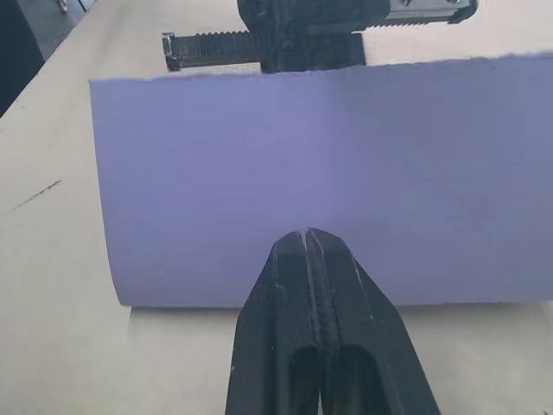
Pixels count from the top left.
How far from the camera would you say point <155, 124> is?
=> I'd say 9.4 cm.
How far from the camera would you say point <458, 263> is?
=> I'd say 9.8 cm.
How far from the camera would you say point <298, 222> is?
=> I'd say 9.7 cm.
